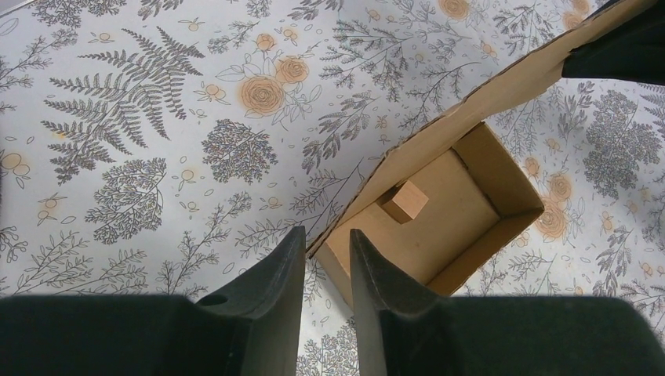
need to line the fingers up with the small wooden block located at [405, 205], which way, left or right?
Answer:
Right.
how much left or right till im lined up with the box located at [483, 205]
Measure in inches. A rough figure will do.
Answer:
Right: 6 inches.
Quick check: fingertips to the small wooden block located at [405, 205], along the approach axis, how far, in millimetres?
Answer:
About 90 millimetres.
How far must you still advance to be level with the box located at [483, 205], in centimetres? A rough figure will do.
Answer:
About 12 centimetres.
